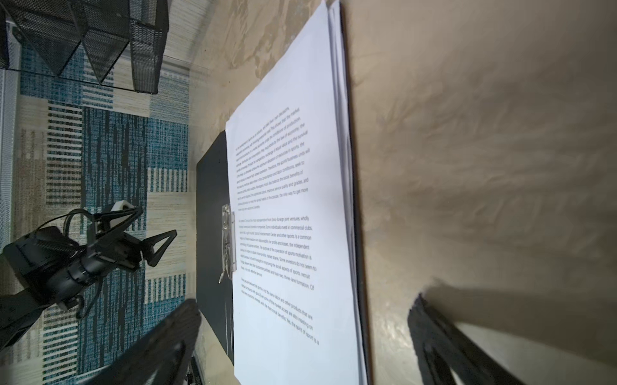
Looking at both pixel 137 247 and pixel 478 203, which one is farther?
pixel 137 247

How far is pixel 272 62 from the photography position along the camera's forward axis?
21.5 centimetres

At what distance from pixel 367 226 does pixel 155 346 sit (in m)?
0.100

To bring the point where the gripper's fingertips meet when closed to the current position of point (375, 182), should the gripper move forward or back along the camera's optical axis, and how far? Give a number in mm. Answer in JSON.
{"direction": "forward", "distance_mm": 21}

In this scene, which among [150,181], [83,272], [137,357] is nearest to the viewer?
[137,357]

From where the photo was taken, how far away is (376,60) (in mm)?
115

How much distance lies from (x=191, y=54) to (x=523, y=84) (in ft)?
2.466

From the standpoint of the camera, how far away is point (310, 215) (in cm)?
15.7

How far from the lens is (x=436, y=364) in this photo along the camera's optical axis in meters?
0.081

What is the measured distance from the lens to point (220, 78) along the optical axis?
366mm

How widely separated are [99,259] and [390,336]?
0.491 meters

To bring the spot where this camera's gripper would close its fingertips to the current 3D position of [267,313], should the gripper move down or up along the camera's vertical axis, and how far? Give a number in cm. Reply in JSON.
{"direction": "down", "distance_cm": 6.1}

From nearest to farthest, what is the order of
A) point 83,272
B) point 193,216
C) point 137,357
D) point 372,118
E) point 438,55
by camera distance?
point 137,357 → point 438,55 → point 372,118 → point 83,272 → point 193,216

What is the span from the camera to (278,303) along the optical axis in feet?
0.634

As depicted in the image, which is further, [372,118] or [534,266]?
[372,118]

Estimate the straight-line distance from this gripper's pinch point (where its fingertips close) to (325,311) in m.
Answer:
0.057

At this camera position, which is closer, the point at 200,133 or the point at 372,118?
the point at 372,118

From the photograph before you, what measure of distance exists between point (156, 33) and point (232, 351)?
0.447 metres

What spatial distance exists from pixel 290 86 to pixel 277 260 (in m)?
0.142

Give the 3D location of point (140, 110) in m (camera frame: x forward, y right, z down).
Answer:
(0.651, -0.493, -0.223)

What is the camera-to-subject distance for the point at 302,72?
0.169 metres

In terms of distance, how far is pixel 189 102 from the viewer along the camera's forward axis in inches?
25.32

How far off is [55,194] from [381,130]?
0.810 m

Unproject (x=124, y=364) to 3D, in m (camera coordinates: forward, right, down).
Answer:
(0.061, -0.051, 0.046)

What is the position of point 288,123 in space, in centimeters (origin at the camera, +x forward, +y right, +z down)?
(18.3, -1.4, -5.2)

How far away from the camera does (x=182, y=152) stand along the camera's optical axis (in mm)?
715

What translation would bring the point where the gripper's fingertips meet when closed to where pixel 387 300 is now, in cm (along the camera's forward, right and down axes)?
(1.5, 4.2, 0.1)
